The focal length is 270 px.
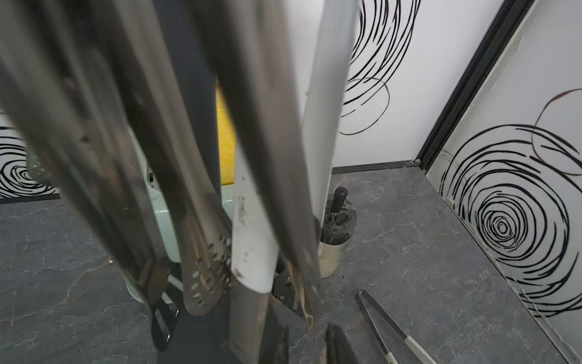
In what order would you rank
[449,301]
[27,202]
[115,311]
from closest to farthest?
[115,311] → [449,301] → [27,202]

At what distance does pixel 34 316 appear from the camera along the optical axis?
33.2cm

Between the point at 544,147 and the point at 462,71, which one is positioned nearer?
the point at 544,147

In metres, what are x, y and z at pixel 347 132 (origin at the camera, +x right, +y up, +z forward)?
(0.117, 0.094, 0.549)

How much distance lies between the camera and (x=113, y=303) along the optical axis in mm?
351

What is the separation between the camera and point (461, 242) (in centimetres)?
48.0

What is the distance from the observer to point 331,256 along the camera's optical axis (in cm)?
36.7

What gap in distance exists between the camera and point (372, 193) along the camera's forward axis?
0.535m

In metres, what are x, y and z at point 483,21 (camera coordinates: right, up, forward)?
(0.333, 0.258, 0.447)

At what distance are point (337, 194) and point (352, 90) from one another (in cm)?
24.2

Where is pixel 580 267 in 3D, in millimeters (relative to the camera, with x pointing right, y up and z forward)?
(436, -120, 382)

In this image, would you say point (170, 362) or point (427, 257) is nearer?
point (170, 362)

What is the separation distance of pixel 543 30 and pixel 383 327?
49.6cm

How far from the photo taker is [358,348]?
34.6 cm

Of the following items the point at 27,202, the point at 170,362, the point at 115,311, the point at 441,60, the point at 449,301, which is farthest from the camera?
the point at 441,60

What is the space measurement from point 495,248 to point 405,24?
429 millimetres

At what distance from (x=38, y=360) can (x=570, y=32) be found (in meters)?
0.783

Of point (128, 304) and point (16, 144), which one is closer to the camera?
point (128, 304)

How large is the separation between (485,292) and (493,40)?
1.330 feet

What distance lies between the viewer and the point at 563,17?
0.379 m

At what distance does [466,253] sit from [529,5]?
0.394 metres

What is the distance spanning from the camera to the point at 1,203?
17.36 inches

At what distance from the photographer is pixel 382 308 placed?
384 millimetres
